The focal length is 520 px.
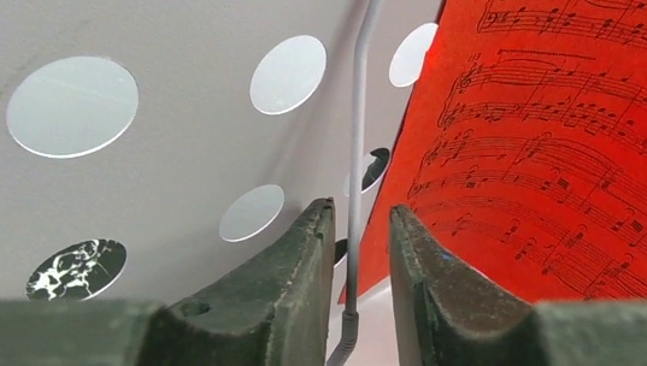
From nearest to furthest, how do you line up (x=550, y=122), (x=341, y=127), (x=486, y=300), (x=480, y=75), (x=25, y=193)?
1. (x=486, y=300)
2. (x=25, y=193)
3. (x=341, y=127)
4. (x=480, y=75)
5. (x=550, y=122)

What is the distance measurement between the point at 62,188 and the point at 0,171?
1.2cm

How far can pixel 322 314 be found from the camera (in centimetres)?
11.0

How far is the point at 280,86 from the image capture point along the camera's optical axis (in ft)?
0.387

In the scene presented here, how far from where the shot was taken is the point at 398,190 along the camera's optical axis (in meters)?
0.198

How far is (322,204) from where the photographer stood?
0.473 ft

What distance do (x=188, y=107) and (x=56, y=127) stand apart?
0.079ft

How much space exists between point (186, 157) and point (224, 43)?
0.028 metres

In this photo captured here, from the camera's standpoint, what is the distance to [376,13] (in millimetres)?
116

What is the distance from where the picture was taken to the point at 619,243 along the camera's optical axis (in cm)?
20.7

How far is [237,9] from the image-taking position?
0.097m

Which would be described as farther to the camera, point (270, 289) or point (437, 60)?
point (437, 60)

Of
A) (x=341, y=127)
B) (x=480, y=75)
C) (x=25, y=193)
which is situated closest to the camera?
(x=25, y=193)

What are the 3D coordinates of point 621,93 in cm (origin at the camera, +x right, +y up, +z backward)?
(10.5, 3.2, -17.3)

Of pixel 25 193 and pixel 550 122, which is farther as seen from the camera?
pixel 550 122

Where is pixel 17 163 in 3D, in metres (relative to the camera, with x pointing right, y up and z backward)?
(-0.052, 0.004, -0.093)

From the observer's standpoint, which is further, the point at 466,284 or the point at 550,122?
the point at 550,122

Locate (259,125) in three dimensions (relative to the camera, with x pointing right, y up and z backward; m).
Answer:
(-0.015, 0.014, -0.124)

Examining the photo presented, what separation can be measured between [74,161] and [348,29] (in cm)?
6.3

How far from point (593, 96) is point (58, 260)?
173 mm

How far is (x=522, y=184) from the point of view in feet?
0.701

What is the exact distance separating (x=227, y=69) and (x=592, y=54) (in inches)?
4.99

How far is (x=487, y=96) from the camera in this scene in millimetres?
180
